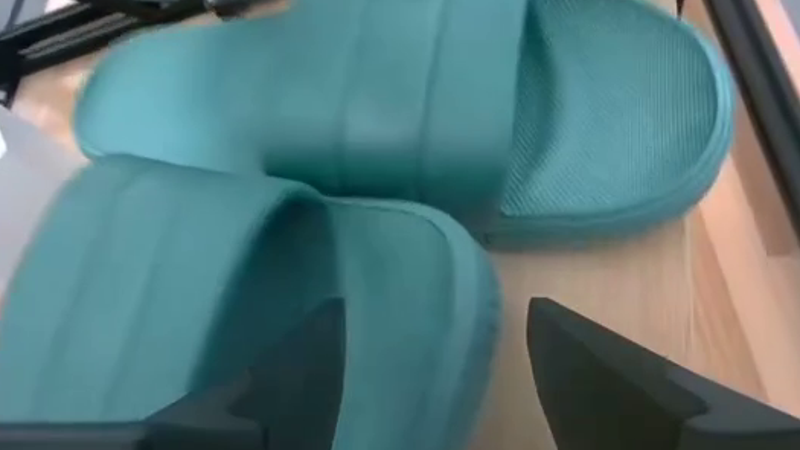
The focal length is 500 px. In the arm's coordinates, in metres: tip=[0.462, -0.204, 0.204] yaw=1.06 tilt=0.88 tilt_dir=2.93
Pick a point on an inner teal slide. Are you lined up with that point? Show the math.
Inner teal slide: pixel (453, 86)
Spot straight below the gripper: (452, 323)
Gap right in the picture ≈ 0.004 m
Gap up in the picture ≈ 0.068 m
Picture right, in the arm's axes = (cos(yaw), sin(yaw)) = (cos(1.06), sin(1.06)) = (0.489, 0.872)
Picture up, in the arm's axes = (-sin(yaw), cos(yaw)) = (-0.872, 0.489)
Move = gap right × picture right + gap up × picture up = 0.004 × (0.489, 0.872) + 0.068 × (-0.872, 0.489) = (-0.057, 0.037) m
Target = tip + move = (0.462, -0.204) + (-0.057, 0.037) = (0.405, -0.167) m
Distance to move = √((-0.057)² + 0.037²) = 0.068 m
Lined up (within 0.02 m)? 0.068 ≥ 0.02, so no
